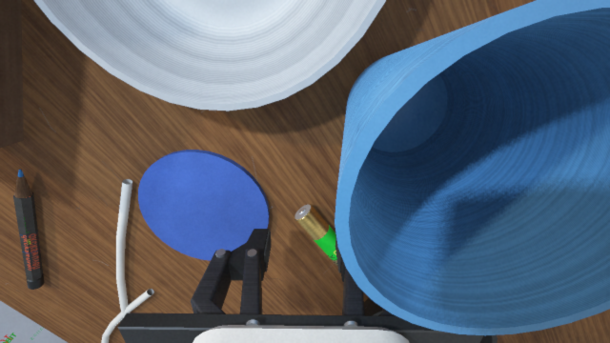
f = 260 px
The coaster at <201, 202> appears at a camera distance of 0.172 m.
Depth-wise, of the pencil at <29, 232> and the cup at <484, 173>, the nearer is the cup.
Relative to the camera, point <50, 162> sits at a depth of 0.169 m.
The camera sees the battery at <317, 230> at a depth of 0.165 m.
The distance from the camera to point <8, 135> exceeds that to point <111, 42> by 0.039 m.
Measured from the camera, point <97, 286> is 0.221 m away.
